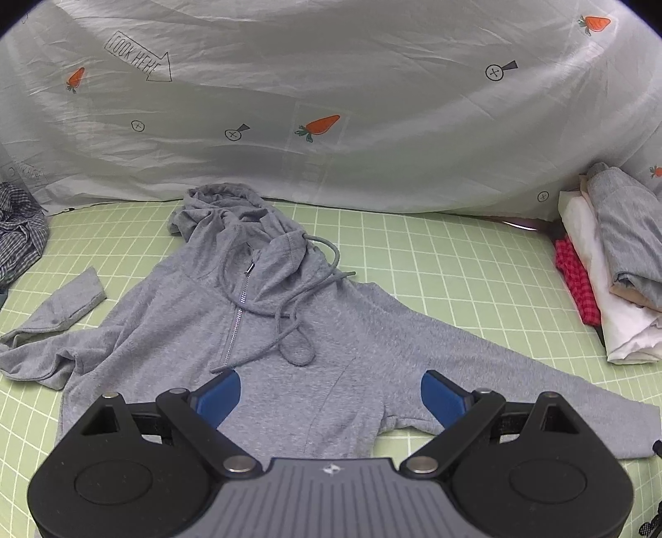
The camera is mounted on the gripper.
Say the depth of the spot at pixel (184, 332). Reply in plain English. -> The camera is separated from the spot at pixel (184, 332) by 13.0 inches.
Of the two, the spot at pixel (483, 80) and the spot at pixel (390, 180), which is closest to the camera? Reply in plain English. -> In this photo, of the spot at pixel (483, 80) and the spot at pixel (390, 180), the one closer to the camera is the spot at pixel (483, 80).
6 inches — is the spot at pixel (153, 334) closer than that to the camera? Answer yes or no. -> no
